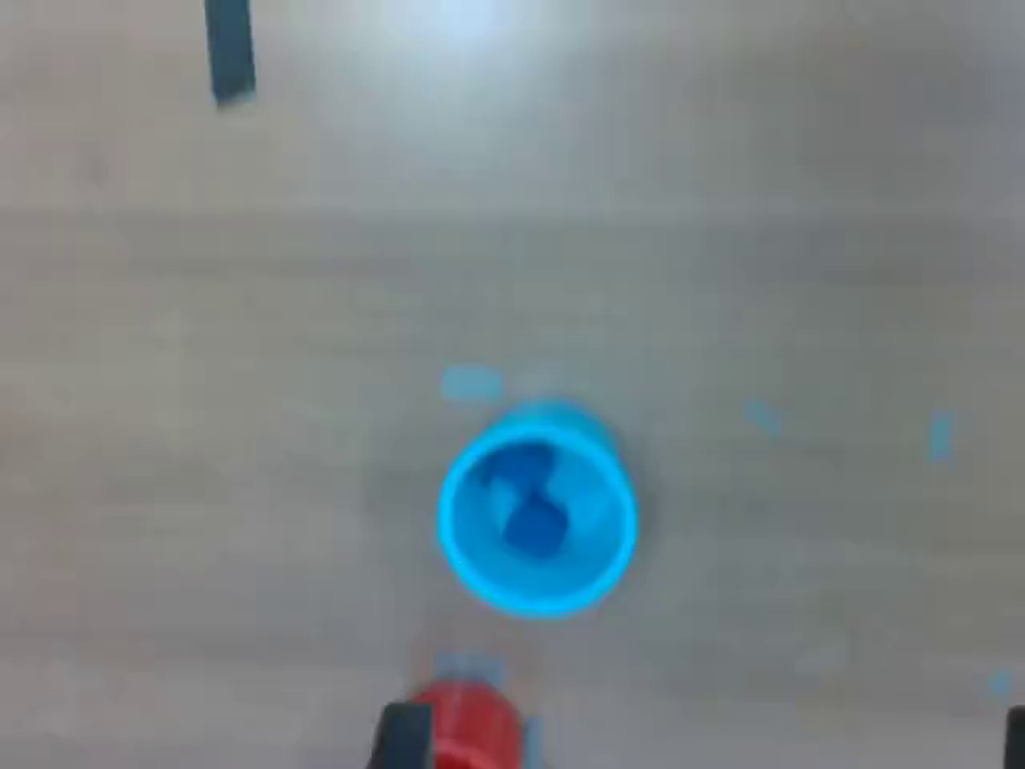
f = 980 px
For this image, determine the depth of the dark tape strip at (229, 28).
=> 50.2 centimeters
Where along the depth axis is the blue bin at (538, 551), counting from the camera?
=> 53.6 centimeters
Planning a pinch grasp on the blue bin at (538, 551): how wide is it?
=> 10.1 centimeters
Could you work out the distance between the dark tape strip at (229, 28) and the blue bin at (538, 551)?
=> 31.7 centimeters
